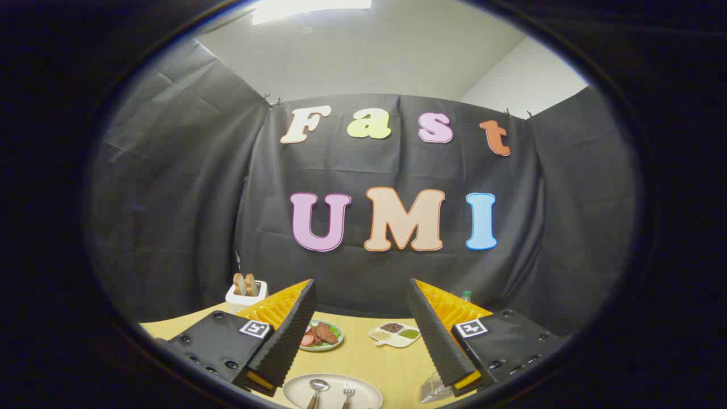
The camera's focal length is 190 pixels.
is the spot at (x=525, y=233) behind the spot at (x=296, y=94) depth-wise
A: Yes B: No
B

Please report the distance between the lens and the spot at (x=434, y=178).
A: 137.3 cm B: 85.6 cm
B

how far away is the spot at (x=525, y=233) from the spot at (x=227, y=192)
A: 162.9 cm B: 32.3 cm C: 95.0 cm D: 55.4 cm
A

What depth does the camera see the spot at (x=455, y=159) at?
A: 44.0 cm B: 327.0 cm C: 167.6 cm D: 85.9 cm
D

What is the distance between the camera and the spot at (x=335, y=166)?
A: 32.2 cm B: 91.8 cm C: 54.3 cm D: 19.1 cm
B

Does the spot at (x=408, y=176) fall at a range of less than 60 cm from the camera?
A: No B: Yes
A

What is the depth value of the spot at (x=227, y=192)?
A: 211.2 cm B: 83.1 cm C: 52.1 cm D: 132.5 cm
B

